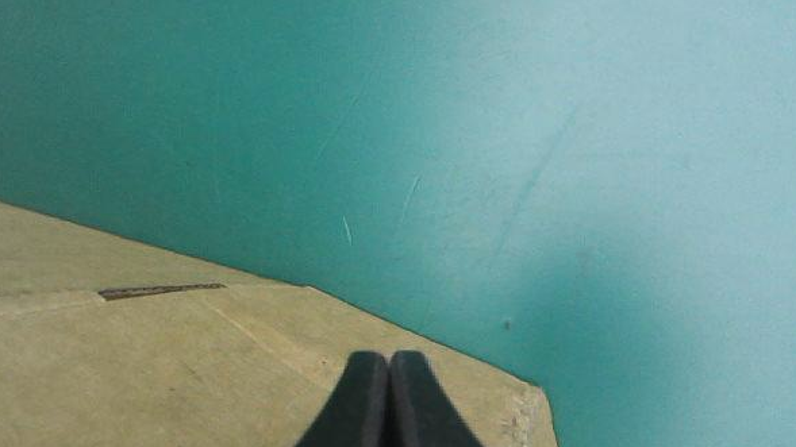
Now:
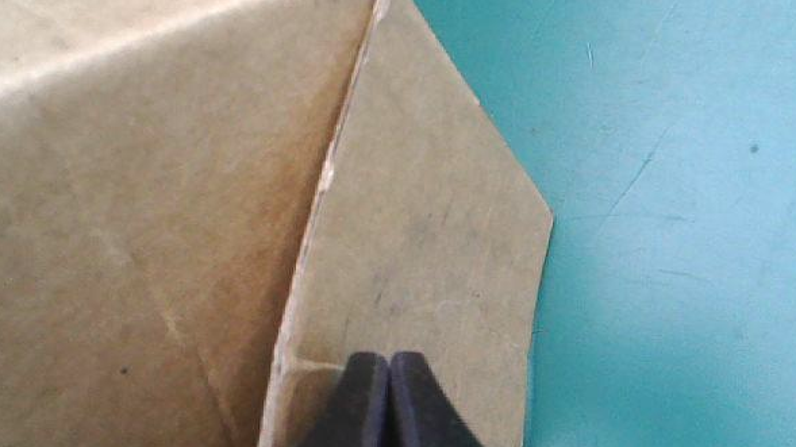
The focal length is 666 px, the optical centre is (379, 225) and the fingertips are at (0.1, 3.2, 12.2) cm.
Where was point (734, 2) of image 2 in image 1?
[470, 174]
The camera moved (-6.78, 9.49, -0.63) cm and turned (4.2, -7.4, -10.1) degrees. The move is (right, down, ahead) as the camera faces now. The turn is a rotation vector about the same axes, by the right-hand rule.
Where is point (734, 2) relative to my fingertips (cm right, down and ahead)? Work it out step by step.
Same point in image 1: (470, 174)
Lens distortion: small
With the camera's turn undone = (470, 174) rotated by (-4.2, 7.4, 10.1) degrees = (562, 247)
Disparity in y = 247 − 2 = 245 px
Pixels from centre = 247 − 225 = 22 px
Depth = (focal length × move down − pixels from centre × move ahead) / disparity = (666 × 9.49 − 22 × (-0.63)) / 245 = (6320.34 − (-13.86)) / 245 = 6334.2 / 245 = 25.9 cm
Right of the camera ≈ 13.7 cm
Down from the camera ≈ -8.6 cm
From the fingertips = (right, down, depth) − fingertips = (13.7, -8.6, 25.9) − (0.1, 3.2, 12.2) = (13.6, -11.8, 13.7) cm
Would closing now pinch that exact spot? no
